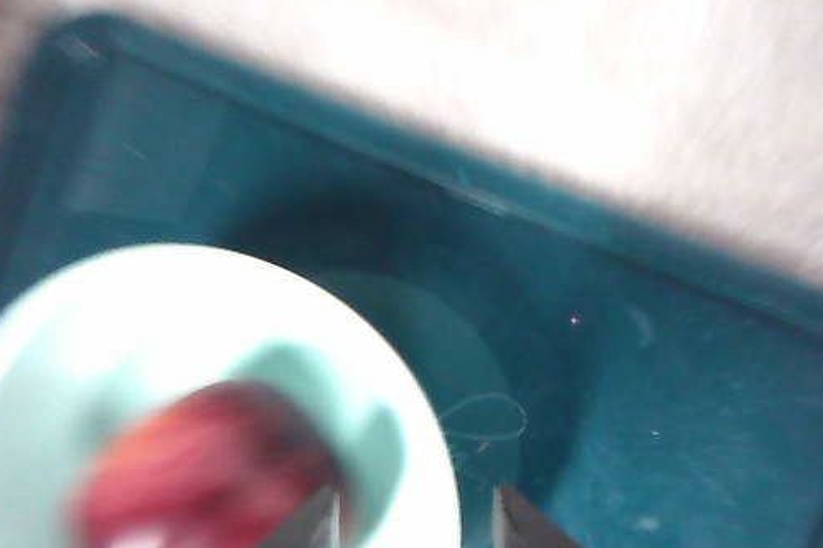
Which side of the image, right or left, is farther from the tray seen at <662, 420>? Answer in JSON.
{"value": "left"}
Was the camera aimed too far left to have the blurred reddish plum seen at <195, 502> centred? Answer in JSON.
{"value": "no"}
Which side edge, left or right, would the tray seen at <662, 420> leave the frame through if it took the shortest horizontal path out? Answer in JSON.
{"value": "right"}
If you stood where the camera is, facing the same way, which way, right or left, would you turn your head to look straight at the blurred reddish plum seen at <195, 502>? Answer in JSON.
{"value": "left"}
